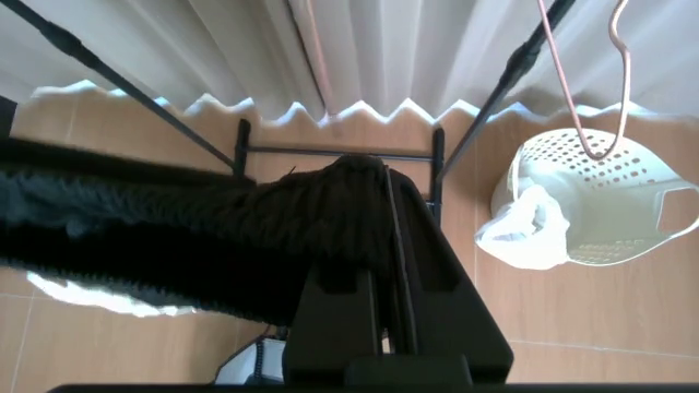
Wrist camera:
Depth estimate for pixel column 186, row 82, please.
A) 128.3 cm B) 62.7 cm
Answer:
A
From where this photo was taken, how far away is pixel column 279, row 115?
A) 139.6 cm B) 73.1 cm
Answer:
A
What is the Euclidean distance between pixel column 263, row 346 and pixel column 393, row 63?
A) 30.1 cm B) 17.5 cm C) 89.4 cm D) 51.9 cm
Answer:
C
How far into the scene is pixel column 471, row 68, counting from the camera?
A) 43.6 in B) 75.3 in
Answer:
A
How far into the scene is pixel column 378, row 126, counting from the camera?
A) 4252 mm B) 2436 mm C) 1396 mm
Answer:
C
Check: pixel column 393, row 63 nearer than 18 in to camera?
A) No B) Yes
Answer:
A
